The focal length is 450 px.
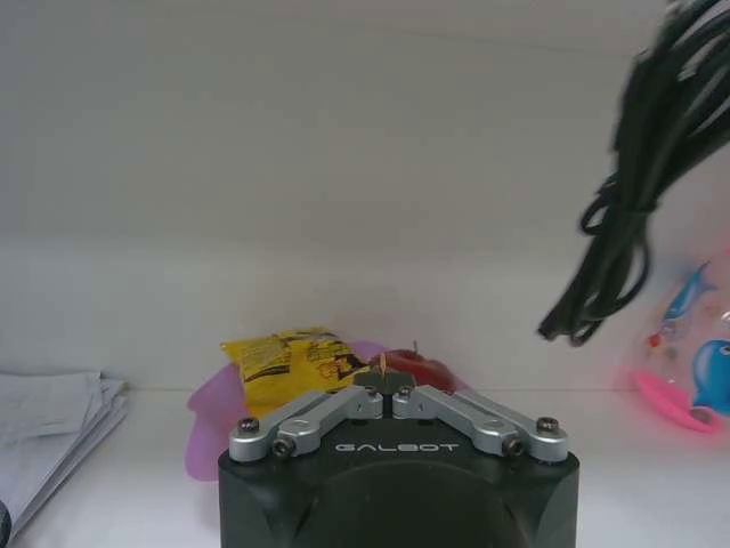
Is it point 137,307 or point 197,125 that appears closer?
point 197,125

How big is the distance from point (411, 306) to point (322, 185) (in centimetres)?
15.8

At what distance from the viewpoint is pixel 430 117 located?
413 millimetres

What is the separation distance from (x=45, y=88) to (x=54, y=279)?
0.17 metres

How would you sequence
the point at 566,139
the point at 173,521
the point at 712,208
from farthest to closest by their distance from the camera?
1. the point at 712,208
2. the point at 566,139
3. the point at 173,521

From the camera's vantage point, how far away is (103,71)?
0.37m

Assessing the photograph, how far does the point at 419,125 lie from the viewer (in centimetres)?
41.4

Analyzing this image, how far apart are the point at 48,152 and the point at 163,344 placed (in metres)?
0.20

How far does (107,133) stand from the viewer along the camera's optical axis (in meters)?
0.38

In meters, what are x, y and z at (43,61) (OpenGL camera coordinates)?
(-0.256, 0.176, -0.359)

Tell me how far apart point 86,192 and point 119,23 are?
0.474 ft

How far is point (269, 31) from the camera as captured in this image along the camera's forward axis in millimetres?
373

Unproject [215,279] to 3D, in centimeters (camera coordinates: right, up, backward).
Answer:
(-14.3, -0.1, -44.0)

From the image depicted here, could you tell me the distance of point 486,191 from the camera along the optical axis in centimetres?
44.4

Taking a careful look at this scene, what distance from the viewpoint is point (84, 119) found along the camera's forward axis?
0.38 m

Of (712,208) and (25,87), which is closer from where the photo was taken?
(25,87)

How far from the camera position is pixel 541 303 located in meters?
0.49
